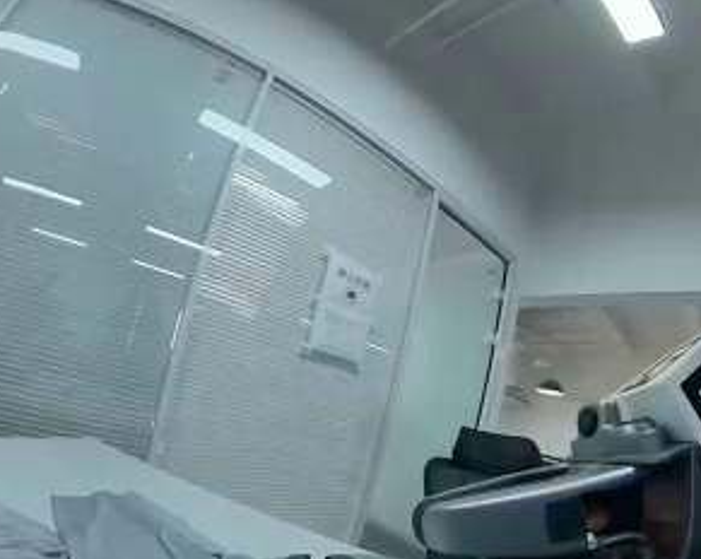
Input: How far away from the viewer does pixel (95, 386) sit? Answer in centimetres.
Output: around 100.3 centimetres
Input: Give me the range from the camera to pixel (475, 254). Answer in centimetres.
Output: around 247.2 centimetres
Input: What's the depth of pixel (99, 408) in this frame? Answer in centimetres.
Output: around 99.8 centimetres
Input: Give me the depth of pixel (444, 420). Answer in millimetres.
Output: around 2111 millimetres
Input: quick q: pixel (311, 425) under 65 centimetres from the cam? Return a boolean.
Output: false
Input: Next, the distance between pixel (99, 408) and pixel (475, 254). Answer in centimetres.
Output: around 230.9 centimetres
